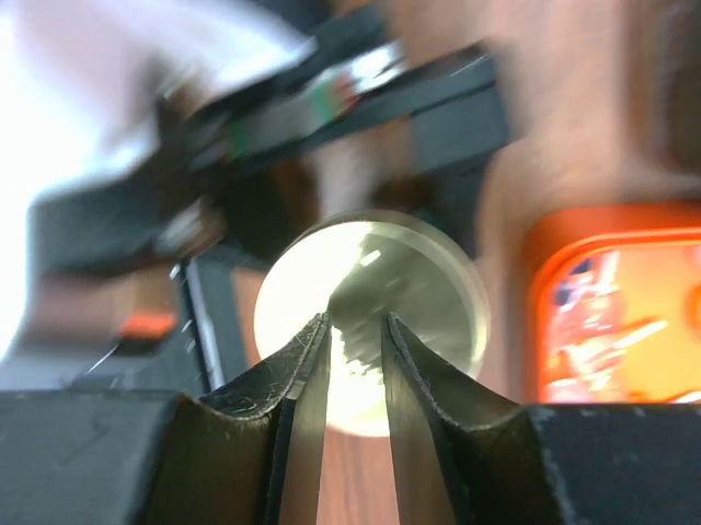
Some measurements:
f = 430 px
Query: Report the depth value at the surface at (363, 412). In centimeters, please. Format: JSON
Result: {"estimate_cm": 16.2}
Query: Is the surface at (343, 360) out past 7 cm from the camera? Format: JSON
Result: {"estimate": true}
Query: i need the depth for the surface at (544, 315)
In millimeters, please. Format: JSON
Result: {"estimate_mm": 143}
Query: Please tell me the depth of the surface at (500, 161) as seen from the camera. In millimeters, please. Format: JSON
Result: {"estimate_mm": 185}
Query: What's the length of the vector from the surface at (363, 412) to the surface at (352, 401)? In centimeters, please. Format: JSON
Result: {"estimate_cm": 0.6}
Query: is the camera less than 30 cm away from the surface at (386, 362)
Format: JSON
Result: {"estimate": true}
